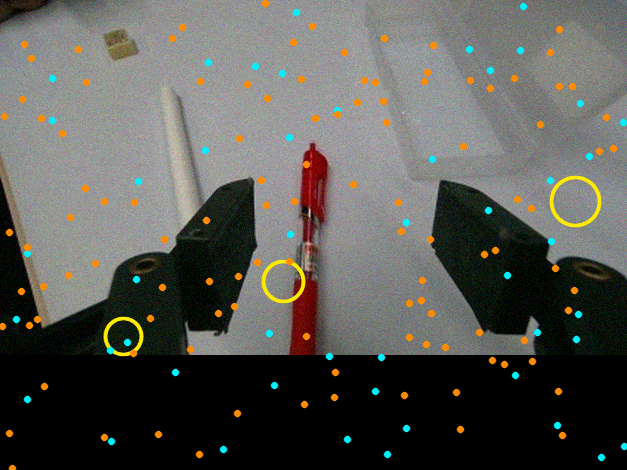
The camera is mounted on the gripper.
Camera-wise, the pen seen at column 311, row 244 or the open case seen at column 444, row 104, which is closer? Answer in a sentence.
The pen is closest.
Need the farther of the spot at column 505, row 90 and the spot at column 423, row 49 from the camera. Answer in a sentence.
The spot at column 423, row 49 is the more distant one.
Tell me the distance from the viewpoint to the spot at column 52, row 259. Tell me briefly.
Depth: 0.180m.
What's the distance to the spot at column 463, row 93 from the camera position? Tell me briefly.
Maybe 0.252m.
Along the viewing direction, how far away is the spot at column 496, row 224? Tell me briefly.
Close to 0.073m.
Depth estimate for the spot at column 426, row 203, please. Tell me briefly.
0.190m from the camera.
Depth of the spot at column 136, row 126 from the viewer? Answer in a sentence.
The camera is 0.248m from the spot at column 136, row 126.
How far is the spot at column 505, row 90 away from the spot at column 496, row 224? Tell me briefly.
Roughly 0.213m.
